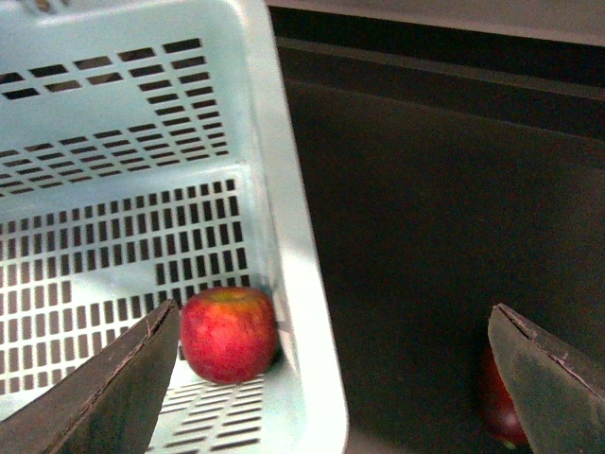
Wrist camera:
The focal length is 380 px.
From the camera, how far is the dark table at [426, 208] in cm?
Measured from the camera, the dark table at [426, 208] is 52.4 cm away.
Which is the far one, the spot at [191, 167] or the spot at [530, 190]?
Comparing the spot at [191, 167] with the spot at [530, 190], the object at greater depth is the spot at [530, 190].
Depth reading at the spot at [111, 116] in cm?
The spot at [111, 116] sits 28.7 cm from the camera.
